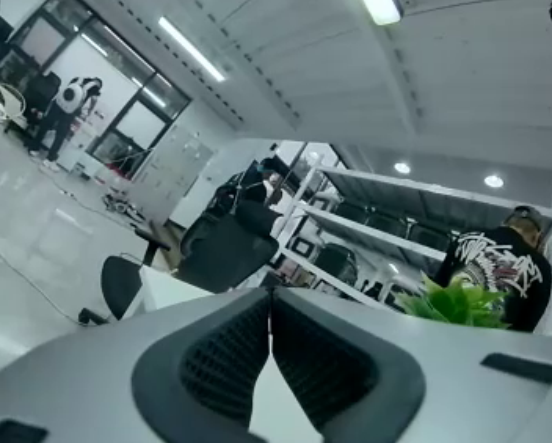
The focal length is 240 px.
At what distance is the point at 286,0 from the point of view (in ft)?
5.61

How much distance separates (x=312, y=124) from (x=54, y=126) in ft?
15.06

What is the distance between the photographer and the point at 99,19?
9.499ft

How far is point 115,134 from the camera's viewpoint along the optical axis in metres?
3.96

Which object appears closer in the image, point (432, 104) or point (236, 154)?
point (432, 104)

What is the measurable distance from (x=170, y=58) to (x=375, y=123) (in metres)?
4.21

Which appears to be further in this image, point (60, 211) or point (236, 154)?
point (236, 154)

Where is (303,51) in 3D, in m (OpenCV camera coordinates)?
(0.339, -1.949, 2.291)

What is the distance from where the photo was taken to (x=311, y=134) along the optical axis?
12.315 feet

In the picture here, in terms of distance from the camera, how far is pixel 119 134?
4.01 m

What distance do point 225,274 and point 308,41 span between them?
2460mm

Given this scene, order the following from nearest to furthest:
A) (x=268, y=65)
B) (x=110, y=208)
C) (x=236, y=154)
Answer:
1. (x=268, y=65)
2. (x=110, y=208)
3. (x=236, y=154)

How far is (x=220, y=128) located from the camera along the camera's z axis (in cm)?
496.4

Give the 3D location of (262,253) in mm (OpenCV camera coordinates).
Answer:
(-71, 175, 1300)

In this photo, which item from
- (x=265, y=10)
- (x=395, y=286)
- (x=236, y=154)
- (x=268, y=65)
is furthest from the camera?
(x=236, y=154)

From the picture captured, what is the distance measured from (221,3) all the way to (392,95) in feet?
7.50

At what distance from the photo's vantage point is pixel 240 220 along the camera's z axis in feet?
4.99

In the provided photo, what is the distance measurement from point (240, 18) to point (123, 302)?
3.07 metres

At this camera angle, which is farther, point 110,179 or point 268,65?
point 110,179

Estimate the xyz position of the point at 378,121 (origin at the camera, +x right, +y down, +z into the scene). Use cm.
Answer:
(137.0, -126.5, 280.0)

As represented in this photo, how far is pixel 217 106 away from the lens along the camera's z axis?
466.2 cm

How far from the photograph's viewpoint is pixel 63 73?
115.08 inches

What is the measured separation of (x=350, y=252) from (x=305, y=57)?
223.2 cm
